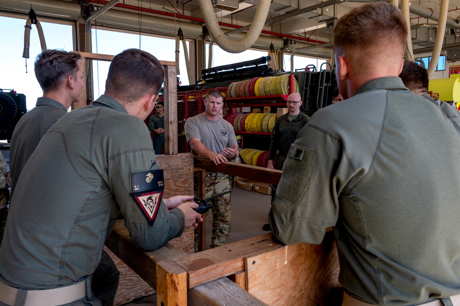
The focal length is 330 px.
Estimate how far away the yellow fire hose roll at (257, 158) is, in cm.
766.8
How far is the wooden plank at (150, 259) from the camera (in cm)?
125.3
